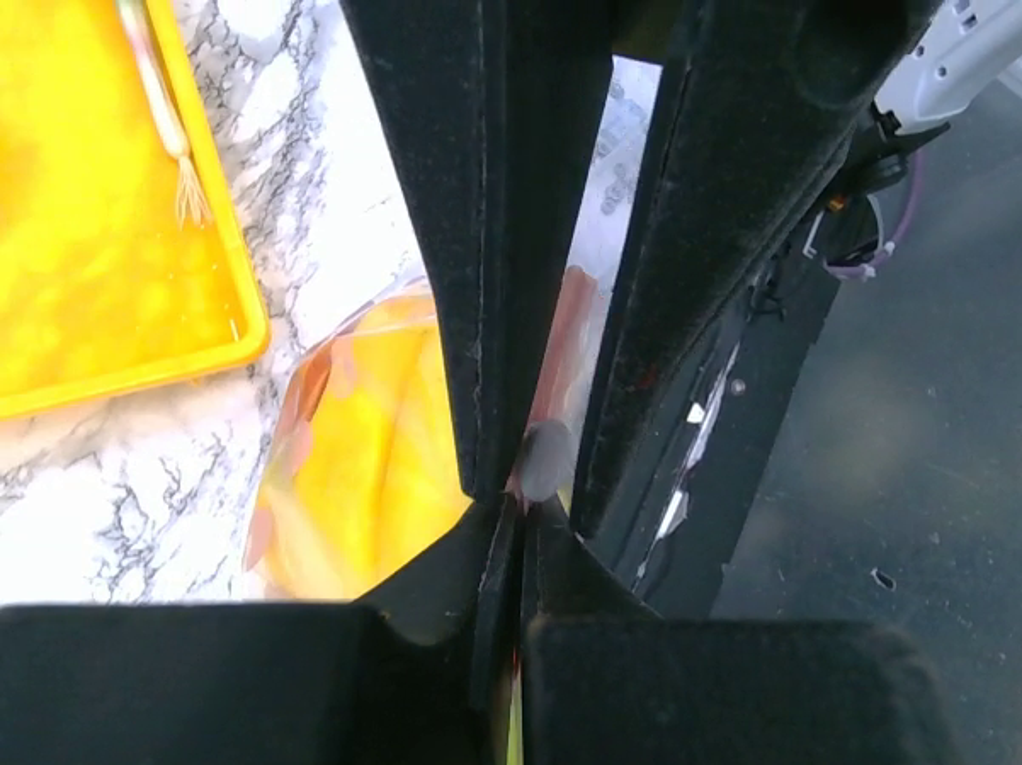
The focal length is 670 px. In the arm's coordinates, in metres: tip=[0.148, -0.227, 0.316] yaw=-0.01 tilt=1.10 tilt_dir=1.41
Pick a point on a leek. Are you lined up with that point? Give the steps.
Leek: at (155, 96)
Spot straight below the gripper: (520, 500)
Gap right in the image ≈ -0.166 m
Gap up in the image ≈ 0.262 m
Image right, in the arm's axes = (cos(yaw), sin(yaw)) = (cos(-0.01), sin(-0.01)) = (1.000, -0.010)
Image up, in the arm's axes = (-sin(yaw), cos(yaw)) = (0.010, 1.000)
Move = gap right · image right + gap up · image up = -0.166 · (1.000, -0.010) + 0.262 · (0.010, 1.000) = (-0.163, 0.264) m
Goal = tip + move = (0.148, -0.227) + (-0.163, 0.264) = (-0.015, 0.037) m
Distance to move = √((-0.163)² + 0.264²) = 0.310 m
Lined up (within 0.02 m)? 0.310 ≥ 0.02, so no
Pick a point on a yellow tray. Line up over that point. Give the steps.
Yellow tray: at (102, 255)
Spot straight below the gripper: (520, 500)
Gap right in the image ≈ -0.190 m
Gap up in the image ≈ 0.165 m
Image right, in the arm's axes = (cos(yaw), sin(yaw)) = (cos(-0.01), sin(-0.01)) = (1.000, -0.010)
Image up, in the arm's axes = (-sin(yaw), cos(yaw)) = (0.010, 1.000)
Move = gap right · image right + gap up · image up = -0.190 · (1.000, -0.010) + 0.165 · (0.010, 1.000) = (-0.188, 0.167) m
Goal = tip + move = (0.148, -0.227) + (-0.188, 0.167) = (-0.040, -0.060) m
Distance to move = √((-0.188)² + 0.167²) = 0.251 m
Lined up before moving (within 0.02 m)? 0.251 ≥ 0.02, so no
